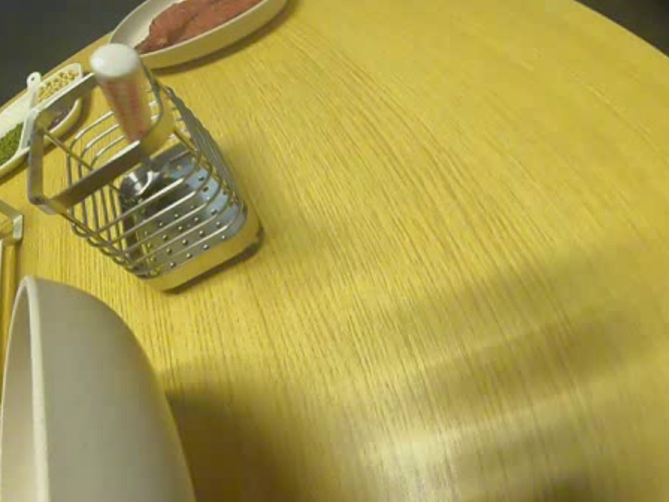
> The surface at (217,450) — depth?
190 mm
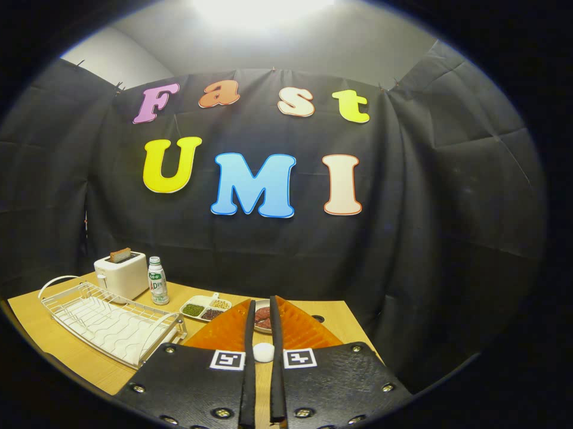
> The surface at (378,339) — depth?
652 mm
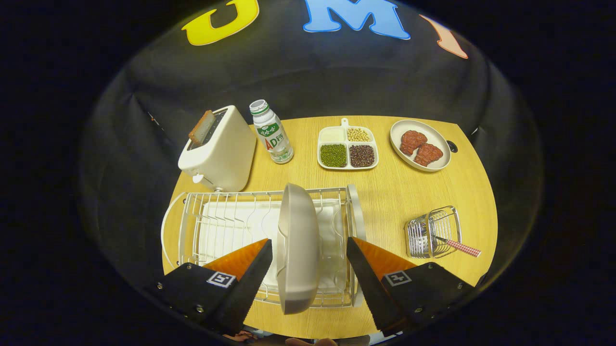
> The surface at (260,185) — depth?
381 mm
